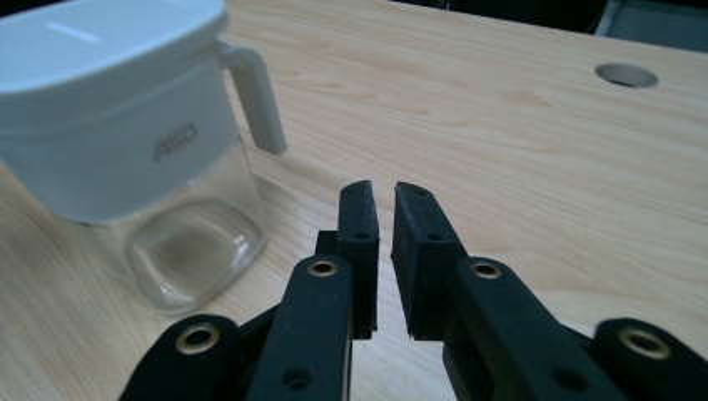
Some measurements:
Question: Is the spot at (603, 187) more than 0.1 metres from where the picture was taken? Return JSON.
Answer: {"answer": true}

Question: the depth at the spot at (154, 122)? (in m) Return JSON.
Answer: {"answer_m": 0.131}

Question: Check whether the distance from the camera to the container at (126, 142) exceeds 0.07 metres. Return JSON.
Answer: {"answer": true}

